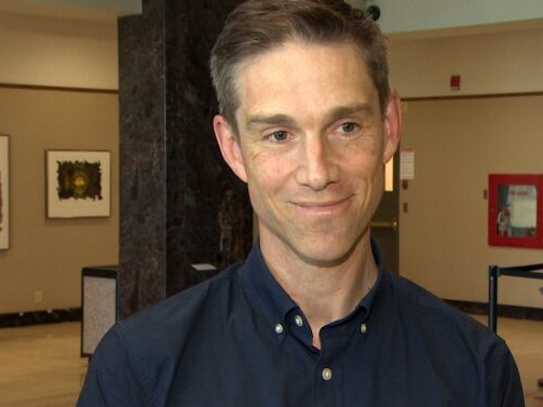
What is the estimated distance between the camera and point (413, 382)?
1943 millimetres

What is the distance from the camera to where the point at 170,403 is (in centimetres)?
188

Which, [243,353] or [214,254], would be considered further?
[214,254]

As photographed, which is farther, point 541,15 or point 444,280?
point 444,280

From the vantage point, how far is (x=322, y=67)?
184cm

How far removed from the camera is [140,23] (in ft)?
39.3

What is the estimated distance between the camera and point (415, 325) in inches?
79.5

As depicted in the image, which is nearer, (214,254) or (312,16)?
(312,16)

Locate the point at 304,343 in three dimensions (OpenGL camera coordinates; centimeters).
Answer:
(5, -21, -192)

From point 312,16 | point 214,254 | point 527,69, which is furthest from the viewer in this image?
point 527,69

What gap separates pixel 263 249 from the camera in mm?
1992

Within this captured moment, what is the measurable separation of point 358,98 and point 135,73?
33.7 feet

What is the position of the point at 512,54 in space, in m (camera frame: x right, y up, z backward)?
(3.16, 1.96, -16.62)

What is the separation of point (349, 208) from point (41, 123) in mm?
14868

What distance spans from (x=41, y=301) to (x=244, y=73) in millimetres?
15058

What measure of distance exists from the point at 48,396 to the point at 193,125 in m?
2.77

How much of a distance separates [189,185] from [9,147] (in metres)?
4.95

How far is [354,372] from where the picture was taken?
76.0 inches

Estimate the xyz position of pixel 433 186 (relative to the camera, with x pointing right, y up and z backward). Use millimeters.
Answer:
(2272, 242, -17806)

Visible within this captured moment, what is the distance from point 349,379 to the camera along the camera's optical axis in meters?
1.92

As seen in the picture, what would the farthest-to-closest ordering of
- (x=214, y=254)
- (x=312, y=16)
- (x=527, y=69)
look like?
(x=527, y=69) > (x=214, y=254) > (x=312, y=16)

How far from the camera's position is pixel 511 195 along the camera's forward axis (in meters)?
16.8

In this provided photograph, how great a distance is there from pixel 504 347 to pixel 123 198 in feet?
33.7
